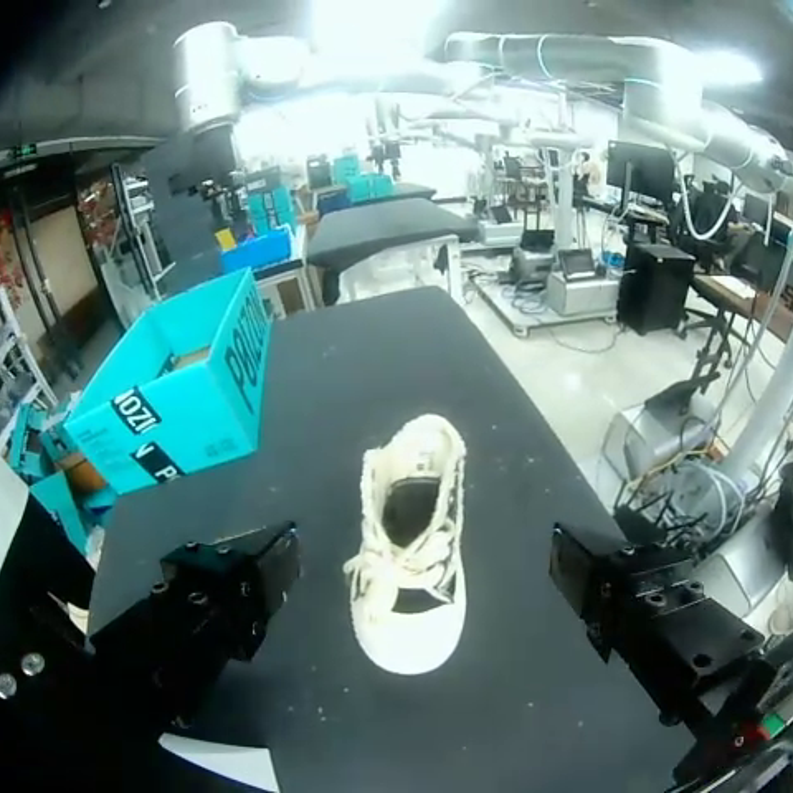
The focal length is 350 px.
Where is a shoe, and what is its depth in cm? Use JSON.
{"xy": [407, 570], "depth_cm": 23.9}
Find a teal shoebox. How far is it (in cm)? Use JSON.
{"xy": [169, 408], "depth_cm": 34.6}
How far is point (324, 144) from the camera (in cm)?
445.9
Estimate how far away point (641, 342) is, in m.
1.866
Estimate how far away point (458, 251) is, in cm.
136.5
